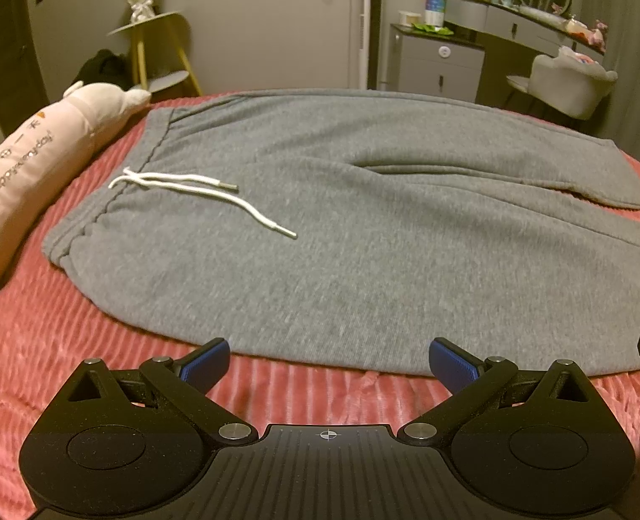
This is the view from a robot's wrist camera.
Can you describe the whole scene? A pair of grey sweatpants lies on a pinkish-red bed, with a long pale pillow or plush toy to the left. Behind the bed are a small side table, a drawer unit, a vanity-style desk and a light chair. Dark gripper parts show along the bottom edge.
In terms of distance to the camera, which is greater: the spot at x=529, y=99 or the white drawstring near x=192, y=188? The spot at x=529, y=99
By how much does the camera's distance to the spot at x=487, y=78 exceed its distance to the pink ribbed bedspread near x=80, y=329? 1048 mm
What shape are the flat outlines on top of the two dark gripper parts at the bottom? Round or oval
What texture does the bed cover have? Raised ribs, like corduroy
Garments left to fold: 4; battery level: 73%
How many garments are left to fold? There are 4 garments left to fold.
